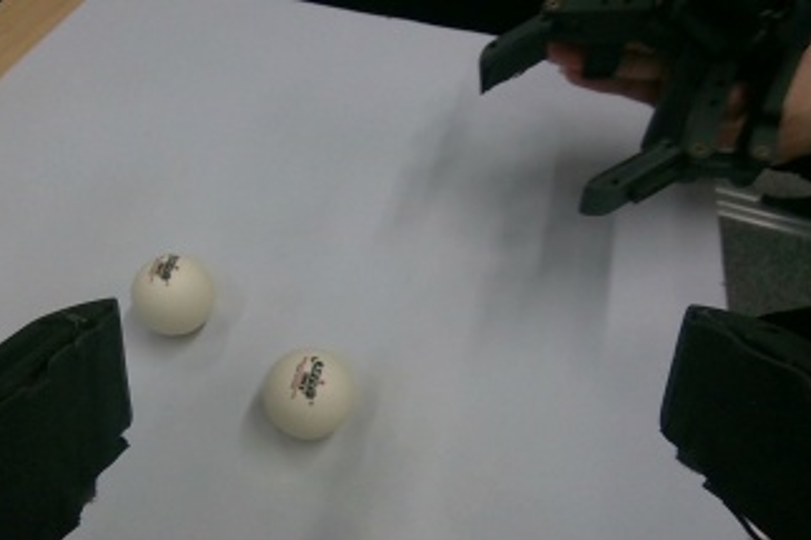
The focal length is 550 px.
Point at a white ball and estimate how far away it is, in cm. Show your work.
Location: (171, 292)
Endpoints: (145, 324), (202, 267)
Apparent size = √((202 - 145)² + (324 - 267)²) = 81 px
Physical size ≈ 3.8 cm
Distance = focal length × physical size / apparent size = 550 × 3.8 / 81 = 25.8 cm
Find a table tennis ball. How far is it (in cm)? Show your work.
Location: (310, 388)
Endpoints: (262, 394), (352, 394)
Apparent size = 352 - 262 = 90 px
Physical size ≈ 3.9 cm
Distance = focal length × physical size / apparent size = 550 × 3.9 / 90 = 23.8 cm
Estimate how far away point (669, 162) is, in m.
0.226
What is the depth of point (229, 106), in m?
0.382
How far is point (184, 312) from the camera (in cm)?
25.8
